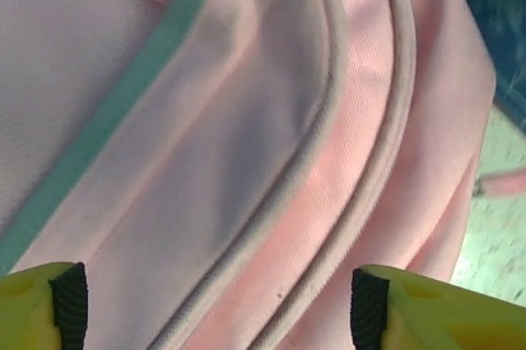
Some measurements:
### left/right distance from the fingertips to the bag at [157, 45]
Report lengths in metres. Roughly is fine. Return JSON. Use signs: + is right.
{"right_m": -0.02}

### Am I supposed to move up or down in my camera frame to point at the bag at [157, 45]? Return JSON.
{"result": "up"}

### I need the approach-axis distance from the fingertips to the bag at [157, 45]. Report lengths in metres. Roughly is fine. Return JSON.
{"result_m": 0.07}

